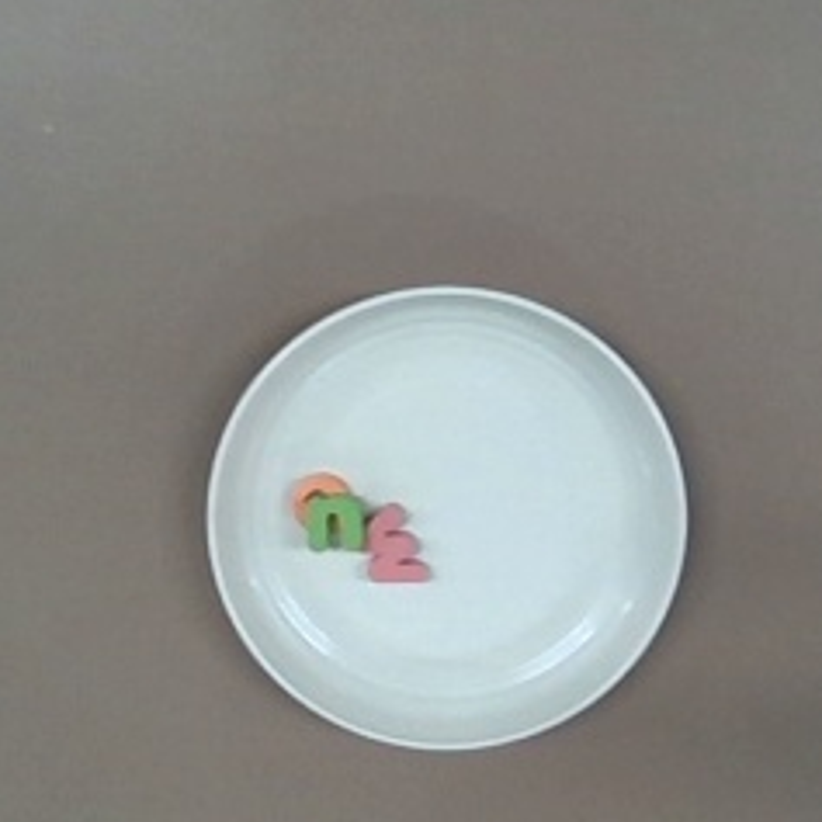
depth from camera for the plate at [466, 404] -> 566 millimetres
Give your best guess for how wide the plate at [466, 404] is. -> 198 millimetres
